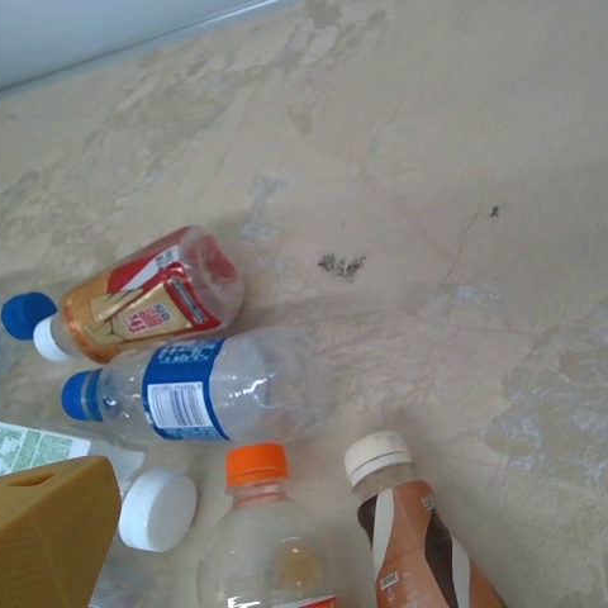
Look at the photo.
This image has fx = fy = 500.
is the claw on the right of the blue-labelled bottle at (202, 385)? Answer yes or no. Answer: Yes
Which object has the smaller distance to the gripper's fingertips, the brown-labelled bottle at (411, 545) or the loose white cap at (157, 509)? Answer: brown-labelled bottle
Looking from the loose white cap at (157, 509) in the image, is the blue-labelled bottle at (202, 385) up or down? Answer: up
